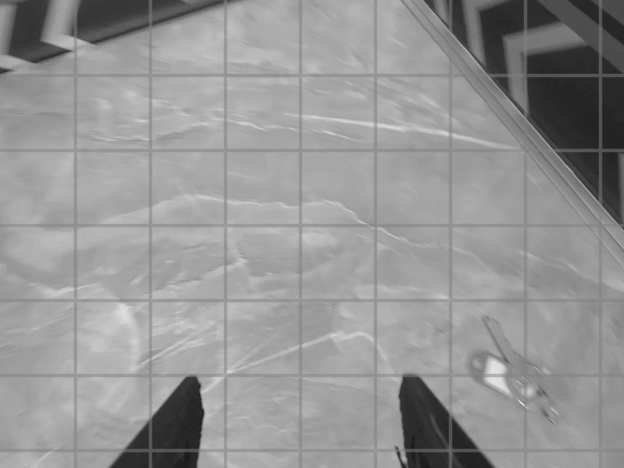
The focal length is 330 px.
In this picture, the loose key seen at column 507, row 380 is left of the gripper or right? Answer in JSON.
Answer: {"result": "right"}
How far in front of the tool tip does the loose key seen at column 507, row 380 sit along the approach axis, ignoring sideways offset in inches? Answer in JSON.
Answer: {"result_in": 3.3}
